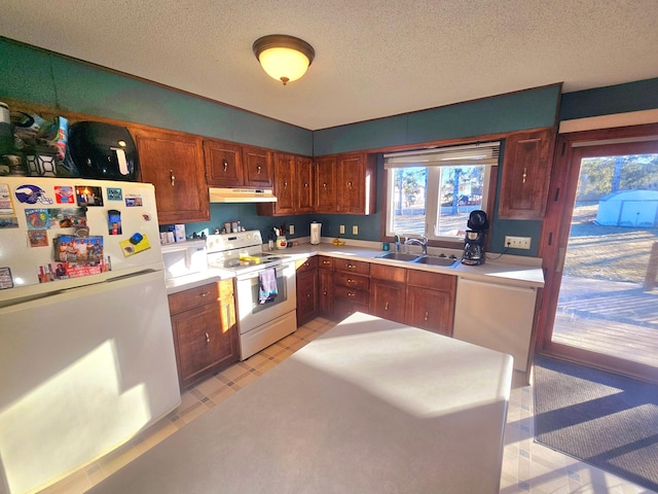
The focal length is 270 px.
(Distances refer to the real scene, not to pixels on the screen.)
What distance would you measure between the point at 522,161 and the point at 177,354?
327cm

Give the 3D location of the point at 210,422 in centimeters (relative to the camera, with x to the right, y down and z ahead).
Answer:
(-35, 51, 79)

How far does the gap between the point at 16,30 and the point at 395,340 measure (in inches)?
101

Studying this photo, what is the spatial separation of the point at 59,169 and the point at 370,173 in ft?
8.95

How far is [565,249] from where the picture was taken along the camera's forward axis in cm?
250

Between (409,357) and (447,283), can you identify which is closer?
(409,357)

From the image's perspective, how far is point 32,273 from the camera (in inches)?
50.7

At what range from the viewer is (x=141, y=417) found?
1.72 meters

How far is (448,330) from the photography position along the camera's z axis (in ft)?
8.40

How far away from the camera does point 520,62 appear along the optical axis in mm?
1801

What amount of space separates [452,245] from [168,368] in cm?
284

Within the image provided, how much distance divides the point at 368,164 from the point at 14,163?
2854mm

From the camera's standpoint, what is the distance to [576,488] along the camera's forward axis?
1.48 m

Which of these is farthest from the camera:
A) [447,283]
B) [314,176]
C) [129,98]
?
[314,176]

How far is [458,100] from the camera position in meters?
2.51

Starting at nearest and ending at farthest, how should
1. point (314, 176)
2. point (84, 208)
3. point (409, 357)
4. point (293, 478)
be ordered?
point (293, 478), point (409, 357), point (84, 208), point (314, 176)

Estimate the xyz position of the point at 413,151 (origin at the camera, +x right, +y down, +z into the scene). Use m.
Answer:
(0.95, -1.06, 3.04)

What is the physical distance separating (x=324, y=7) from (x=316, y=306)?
2.88 meters

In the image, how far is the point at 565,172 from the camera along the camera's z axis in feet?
7.91

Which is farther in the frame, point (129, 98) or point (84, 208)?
point (129, 98)

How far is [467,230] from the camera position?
8.89 ft

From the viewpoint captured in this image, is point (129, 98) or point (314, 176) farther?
point (314, 176)

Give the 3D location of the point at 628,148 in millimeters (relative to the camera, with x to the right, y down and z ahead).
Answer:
(2403, -787, 2180)
